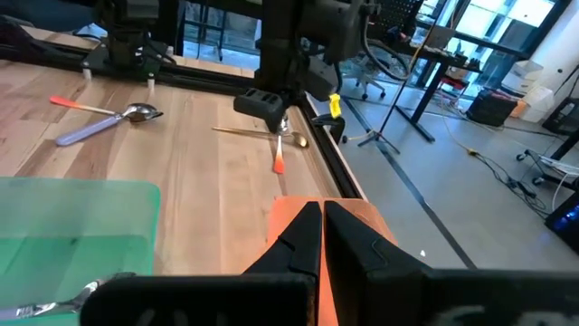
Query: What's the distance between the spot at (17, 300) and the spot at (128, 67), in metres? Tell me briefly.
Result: Just about 0.447 metres.
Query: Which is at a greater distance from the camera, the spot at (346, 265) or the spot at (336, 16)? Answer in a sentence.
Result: The spot at (336, 16) sits farther back.
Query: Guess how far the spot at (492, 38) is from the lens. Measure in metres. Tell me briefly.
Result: Looks like 4.422 metres.
